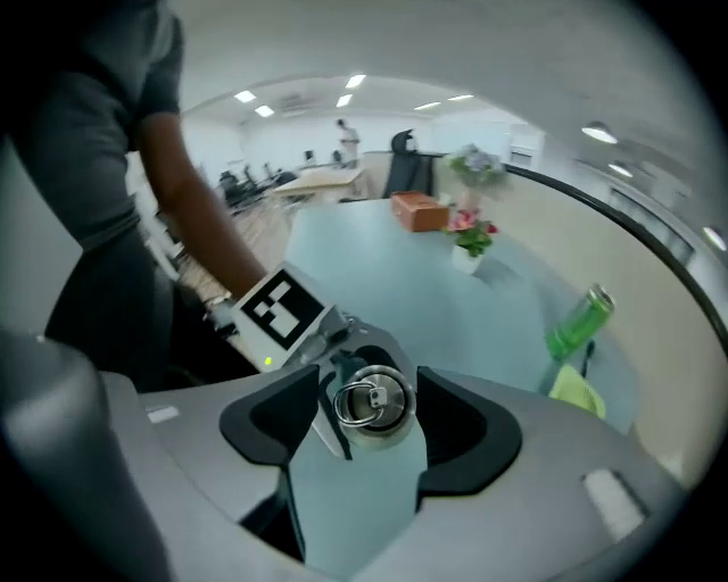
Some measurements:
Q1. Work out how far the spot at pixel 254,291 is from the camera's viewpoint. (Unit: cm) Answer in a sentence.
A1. From where the picture was taken, the spot at pixel 254,291 is about 12.4 centimetres away.

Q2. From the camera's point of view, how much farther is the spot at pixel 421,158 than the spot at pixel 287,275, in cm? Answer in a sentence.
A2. Seen from the camera, the spot at pixel 421,158 lies further off than the spot at pixel 287,275 by about 71.5 centimetres.

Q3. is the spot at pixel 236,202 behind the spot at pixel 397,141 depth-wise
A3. Yes

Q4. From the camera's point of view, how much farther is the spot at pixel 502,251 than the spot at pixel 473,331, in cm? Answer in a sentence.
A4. The spot at pixel 502,251 is more remote from the camera than the spot at pixel 473,331 by 19.3 centimetres.

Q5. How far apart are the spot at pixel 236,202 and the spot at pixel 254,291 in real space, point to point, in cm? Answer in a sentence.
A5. The spot at pixel 254,291 lies at a distance from the spot at pixel 236,202 of about 452.3 centimetres.

